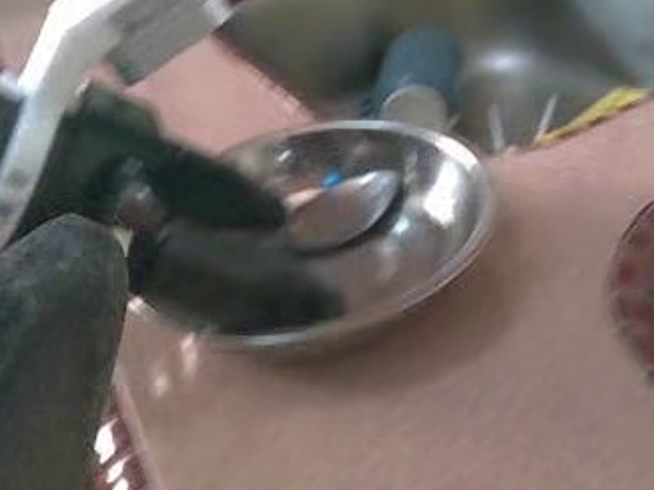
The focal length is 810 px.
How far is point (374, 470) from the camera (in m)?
0.234
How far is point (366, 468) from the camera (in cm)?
23.5
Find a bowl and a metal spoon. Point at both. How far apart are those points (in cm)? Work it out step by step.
Bowl: pixel (430, 235), depth ≈ 31.3 cm
Metal spoon: pixel (332, 215), depth ≈ 33.2 cm
Difference across the image ≈ 3.9 cm
Depth difference = 33.2 - 31.3 = 1.9 cm
Total distance = √(difference across the image² + depth difference²) = √(3.9² + 1.9²) = 4.3 cm
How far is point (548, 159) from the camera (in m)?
0.354
